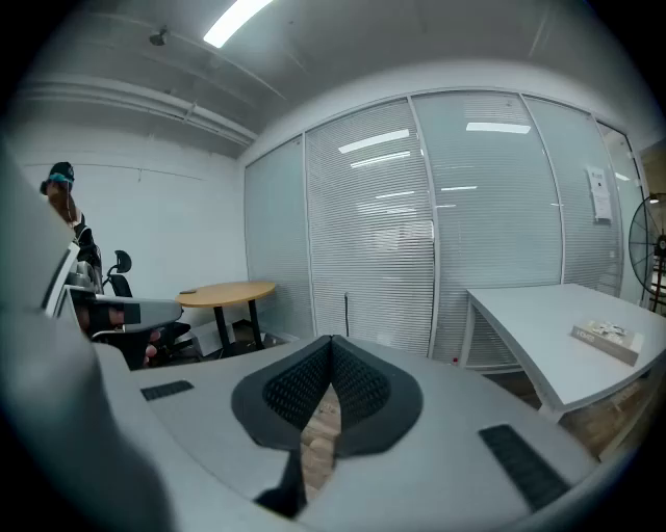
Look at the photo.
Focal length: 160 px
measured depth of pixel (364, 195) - 111.4 cm
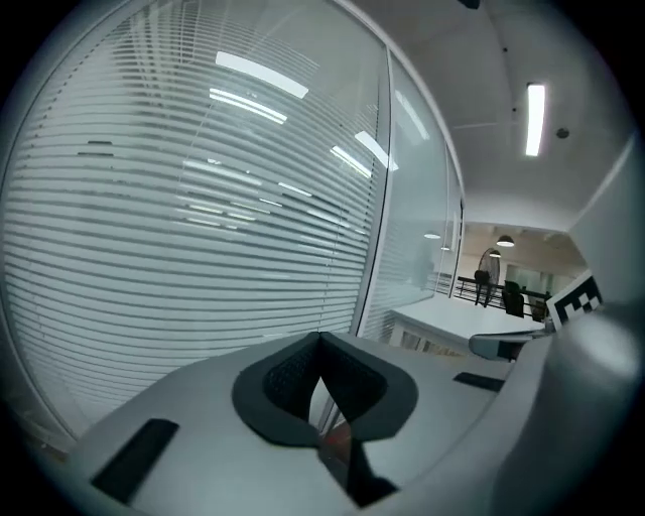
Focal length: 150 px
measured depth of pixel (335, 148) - 33.9 cm
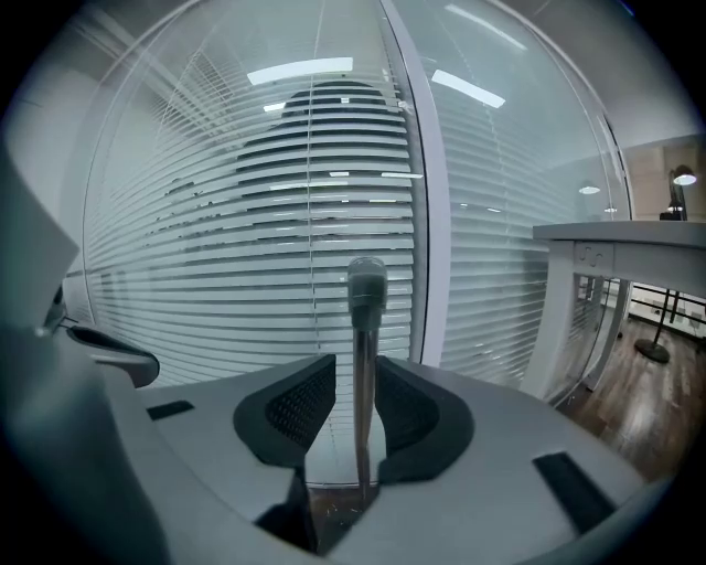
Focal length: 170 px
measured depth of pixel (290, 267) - 21.9 cm
